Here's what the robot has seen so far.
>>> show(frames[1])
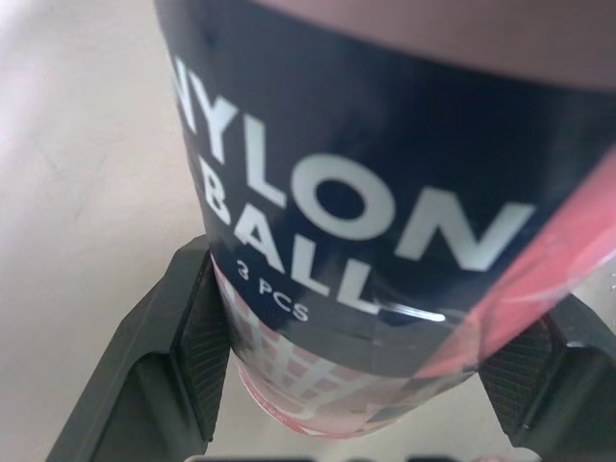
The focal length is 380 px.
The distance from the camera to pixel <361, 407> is 6.9 cm.
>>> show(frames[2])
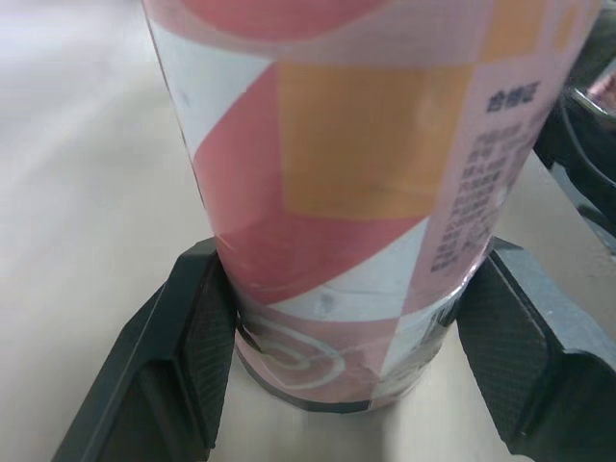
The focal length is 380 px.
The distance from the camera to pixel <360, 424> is 9.0 cm.
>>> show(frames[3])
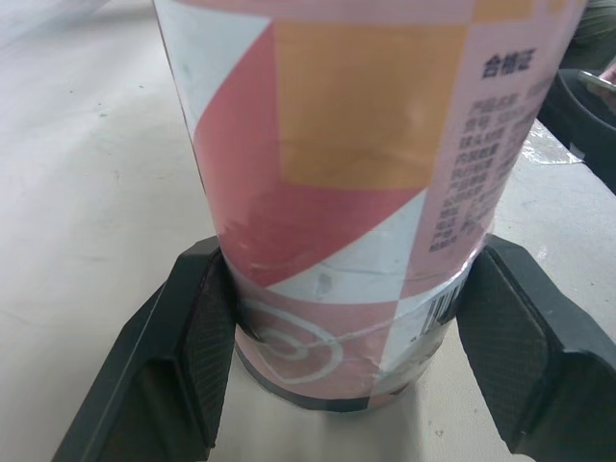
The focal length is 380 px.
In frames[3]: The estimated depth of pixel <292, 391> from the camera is 9.2 cm.
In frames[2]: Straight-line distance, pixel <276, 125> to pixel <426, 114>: 1.9 cm.
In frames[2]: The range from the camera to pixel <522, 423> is 6.3 cm.
